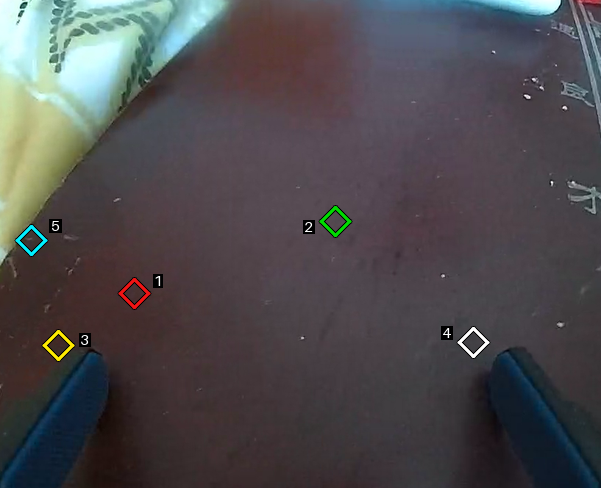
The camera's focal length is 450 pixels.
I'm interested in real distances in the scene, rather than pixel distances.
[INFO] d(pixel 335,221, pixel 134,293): 4.7 centimeters
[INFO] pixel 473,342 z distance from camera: 8.7 centimeters
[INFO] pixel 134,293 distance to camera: 9.1 centimeters
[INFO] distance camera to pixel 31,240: 9.7 centimeters
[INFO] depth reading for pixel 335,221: 10.2 centimeters
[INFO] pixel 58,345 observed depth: 8.4 centimeters
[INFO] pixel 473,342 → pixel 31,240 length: 10.4 centimeters
